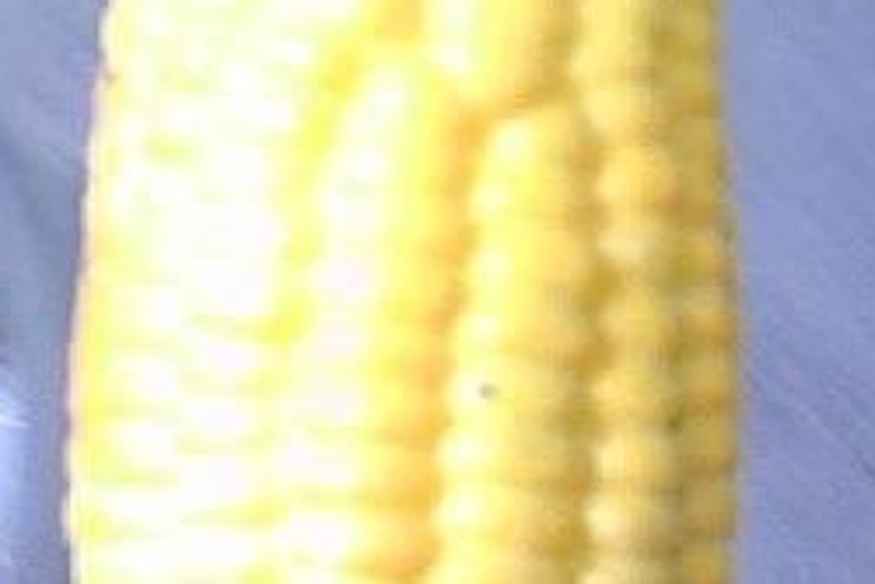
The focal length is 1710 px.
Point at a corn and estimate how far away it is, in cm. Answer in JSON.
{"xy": [404, 452], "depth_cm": 9.6}
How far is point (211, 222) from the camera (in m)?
0.101
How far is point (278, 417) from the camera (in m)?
0.097
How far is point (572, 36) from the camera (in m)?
0.104
